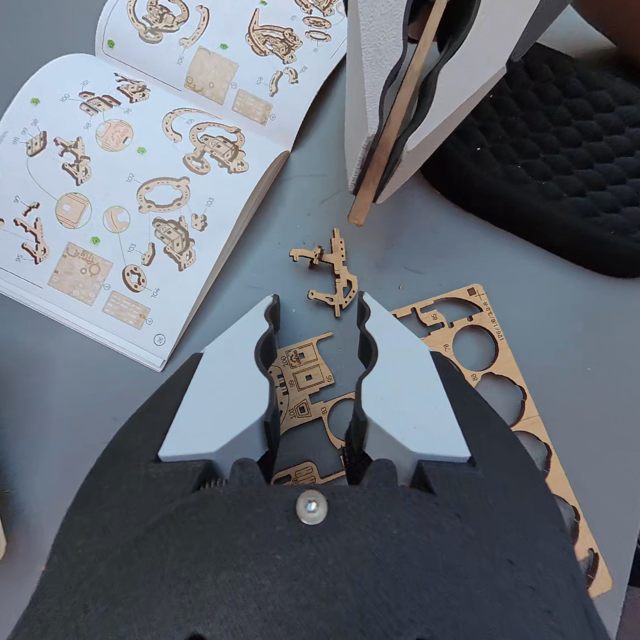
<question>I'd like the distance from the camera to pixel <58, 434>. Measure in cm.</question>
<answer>14 centimeters</answer>
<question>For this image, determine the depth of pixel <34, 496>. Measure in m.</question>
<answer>0.13 meters</answer>
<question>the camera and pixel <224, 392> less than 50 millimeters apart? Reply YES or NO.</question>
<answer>NO</answer>
